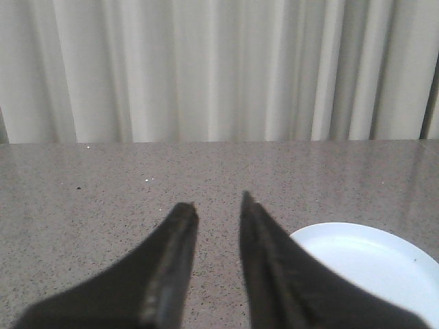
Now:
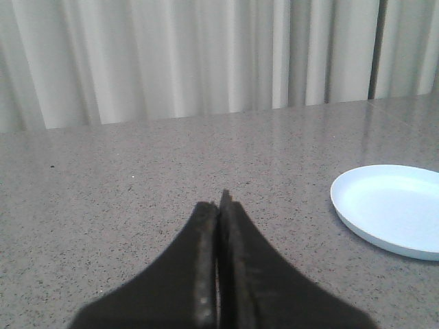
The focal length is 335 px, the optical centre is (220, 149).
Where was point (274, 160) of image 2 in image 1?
[314, 205]
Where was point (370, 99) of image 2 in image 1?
[421, 139]
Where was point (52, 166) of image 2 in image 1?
[78, 187]
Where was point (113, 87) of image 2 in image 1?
[148, 106]
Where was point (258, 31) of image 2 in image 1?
[305, 58]
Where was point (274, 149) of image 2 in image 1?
[313, 191]
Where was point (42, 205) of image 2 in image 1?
[63, 233]
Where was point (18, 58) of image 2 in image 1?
[57, 70]
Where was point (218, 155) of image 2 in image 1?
[252, 191]
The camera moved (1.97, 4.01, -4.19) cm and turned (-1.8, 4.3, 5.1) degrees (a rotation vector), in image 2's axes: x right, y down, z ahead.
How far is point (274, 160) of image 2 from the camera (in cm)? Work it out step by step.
In image 1: (314, 205)
Lens distortion: small
Without the rotation = (314, 205) rotated by (1.8, -4.3, -5.1) degrees = (291, 186)
Parallax in y = 186 - 160 = 26 px
Pixels from centre = 186 - 149 = 37 px
Depth = (focal length × move down - pixels from centre × move ahead) / parallax = (335 × 4.01 - 37 × (-4.19)) / 26 = (1343.35 - (-155.03)) / 26 = 1498.38 / 26 = 57.6 cm
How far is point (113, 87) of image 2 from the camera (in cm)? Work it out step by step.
In image 1: (148, 106)
Lens distortion: small
Without the rotation = (148, 106) rotated by (1.8, -4.3, -5.1) degrees = (117, 102)
Parallax in y = 102 - 87 = 15 px
Pixels from centre = 102 - 149 = -47 px
Depth = (focal length × move down - pixels from centre × move ahead) / parallax = (335 × 4.01 - (-47) × (-4.19)) / 15 = (1343.35 - 196.93) / 15 = 1146.42 / 15 = 76.4 cm
